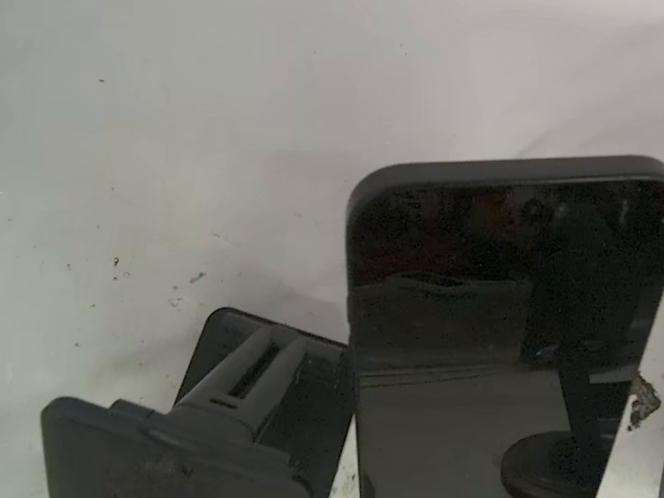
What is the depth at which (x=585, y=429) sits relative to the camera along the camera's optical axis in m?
0.167

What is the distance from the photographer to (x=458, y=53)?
316 mm

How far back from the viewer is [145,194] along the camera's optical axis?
0.309 meters

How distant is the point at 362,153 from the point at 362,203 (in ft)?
0.616

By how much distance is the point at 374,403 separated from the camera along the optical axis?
0.523 feet

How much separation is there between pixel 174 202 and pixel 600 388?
0.211 meters

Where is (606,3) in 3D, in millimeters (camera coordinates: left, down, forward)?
(-148, -125, 318)

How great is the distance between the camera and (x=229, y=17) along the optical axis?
327 mm

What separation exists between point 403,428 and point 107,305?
6.86 inches

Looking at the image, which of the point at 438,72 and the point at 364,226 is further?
the point at 438,72

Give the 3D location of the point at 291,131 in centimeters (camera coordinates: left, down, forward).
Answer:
(1.8, -5.3, 31.2)

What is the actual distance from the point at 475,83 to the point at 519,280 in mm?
201

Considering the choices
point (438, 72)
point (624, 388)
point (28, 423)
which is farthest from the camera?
point (438, 72)

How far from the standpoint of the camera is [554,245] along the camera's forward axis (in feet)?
0.417

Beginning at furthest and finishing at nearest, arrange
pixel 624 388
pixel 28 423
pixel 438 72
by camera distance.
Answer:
pixel 438 72 → pixel 28 423 → pixel 624 388

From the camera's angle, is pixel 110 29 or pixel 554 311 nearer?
pixel 554 311

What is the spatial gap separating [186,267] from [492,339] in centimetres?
18.4

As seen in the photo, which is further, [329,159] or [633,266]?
[329,159]

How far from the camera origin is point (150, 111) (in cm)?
31.8

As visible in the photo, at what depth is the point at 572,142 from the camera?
0.302 metres

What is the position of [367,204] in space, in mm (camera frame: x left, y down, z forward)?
(-7, -8, 123)

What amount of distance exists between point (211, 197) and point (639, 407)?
0.213 metres

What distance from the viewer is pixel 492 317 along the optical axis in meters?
0.140
